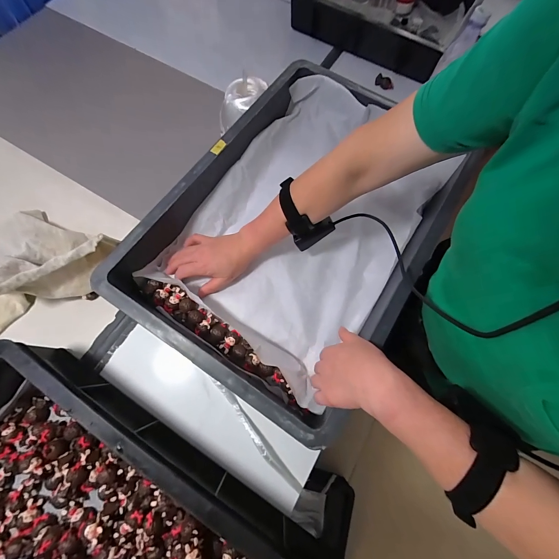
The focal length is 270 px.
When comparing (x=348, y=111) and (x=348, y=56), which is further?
(x=348, y=56)

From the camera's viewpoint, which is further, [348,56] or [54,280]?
[348,56]

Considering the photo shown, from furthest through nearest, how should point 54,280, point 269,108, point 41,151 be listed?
point 41,151 → point 269,108 → point 54,280

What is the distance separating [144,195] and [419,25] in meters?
1.304

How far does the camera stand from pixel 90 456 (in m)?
0.391

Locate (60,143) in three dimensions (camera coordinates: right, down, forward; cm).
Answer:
(-86.3, -53.6, 106.7)

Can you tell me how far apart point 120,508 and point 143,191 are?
135.6 centimetres

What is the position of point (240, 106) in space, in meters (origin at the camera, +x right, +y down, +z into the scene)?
(-0.082, -0.360, 0.561)

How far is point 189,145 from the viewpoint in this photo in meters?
1.345

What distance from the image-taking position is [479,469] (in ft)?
0.746

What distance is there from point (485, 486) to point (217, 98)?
1385mm

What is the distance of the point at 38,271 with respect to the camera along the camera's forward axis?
1.356 ft

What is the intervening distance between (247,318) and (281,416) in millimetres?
177

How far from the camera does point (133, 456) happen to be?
0.323 metres

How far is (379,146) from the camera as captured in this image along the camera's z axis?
1.017 ft

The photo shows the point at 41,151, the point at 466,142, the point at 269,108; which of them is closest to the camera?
the point at 466,142

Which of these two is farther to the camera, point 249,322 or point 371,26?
point 371,26

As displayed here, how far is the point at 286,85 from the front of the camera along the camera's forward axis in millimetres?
551

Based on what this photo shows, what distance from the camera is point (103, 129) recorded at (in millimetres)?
1090

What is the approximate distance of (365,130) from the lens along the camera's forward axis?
0.313 meters

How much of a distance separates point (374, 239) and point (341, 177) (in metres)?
0.213

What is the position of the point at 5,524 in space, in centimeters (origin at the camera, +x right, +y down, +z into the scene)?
(-38.1, 34.1, 37.5)

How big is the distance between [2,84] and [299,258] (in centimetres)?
113.2
